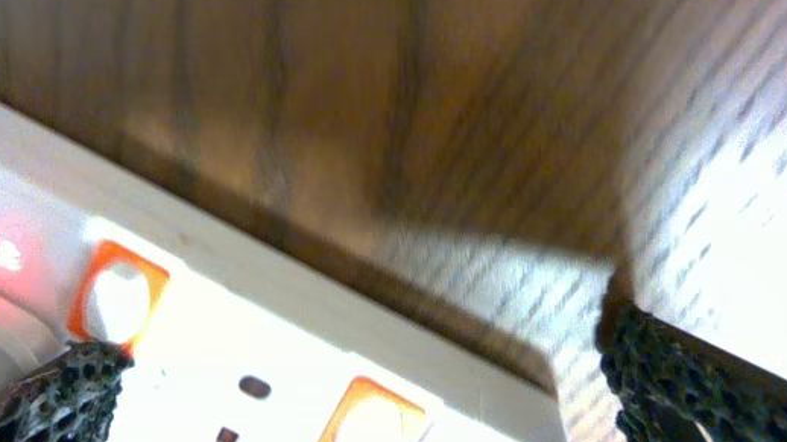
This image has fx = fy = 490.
Input: Gripper aimed at the white socket near x=119, y=301, within 0.84 in? Format: JSON
Output: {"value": false}
